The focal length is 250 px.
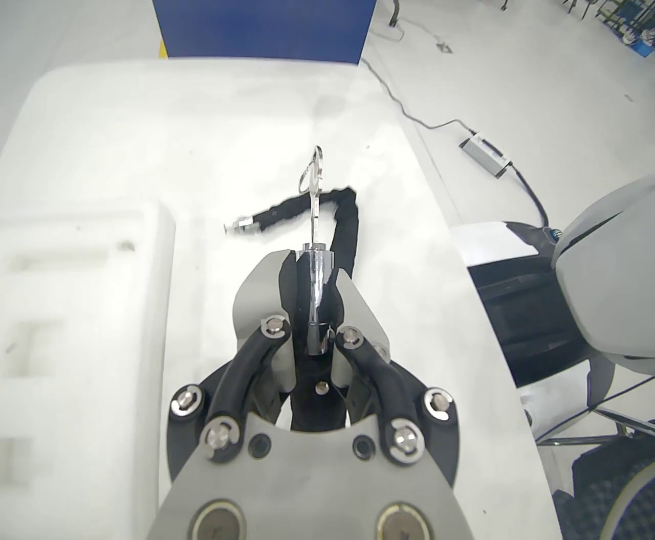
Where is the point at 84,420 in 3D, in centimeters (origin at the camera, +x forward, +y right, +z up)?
(17.3, -17.6, -11.2)

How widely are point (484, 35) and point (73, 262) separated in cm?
344.2

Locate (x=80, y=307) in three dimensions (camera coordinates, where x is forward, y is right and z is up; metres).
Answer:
(0.207, -0.207, -0.029)

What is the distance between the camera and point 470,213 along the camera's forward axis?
1.215 m

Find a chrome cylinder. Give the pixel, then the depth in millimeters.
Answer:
(318,287), 119 millimeters

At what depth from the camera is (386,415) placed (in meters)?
0.063

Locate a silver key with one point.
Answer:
[315,198]

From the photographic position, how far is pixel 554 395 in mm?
503

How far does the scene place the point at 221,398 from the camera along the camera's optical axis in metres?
0.068

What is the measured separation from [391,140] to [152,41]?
1800 millimetres

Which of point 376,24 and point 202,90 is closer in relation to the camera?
point 202,90

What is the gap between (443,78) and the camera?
5.444ft

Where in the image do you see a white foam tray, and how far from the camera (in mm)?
(77, 287), 213 mm

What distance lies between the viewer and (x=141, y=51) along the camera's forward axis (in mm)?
1259

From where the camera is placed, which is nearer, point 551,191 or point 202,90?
point 202,90

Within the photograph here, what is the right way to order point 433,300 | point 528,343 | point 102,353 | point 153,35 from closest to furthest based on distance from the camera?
point 102,353 → point 433,300 → point 528,343 → point 153,35

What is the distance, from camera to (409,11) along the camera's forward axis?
199.8cm

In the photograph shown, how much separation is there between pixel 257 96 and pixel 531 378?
80.0cm

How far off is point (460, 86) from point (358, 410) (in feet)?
7.707

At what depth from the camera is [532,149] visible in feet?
4.986
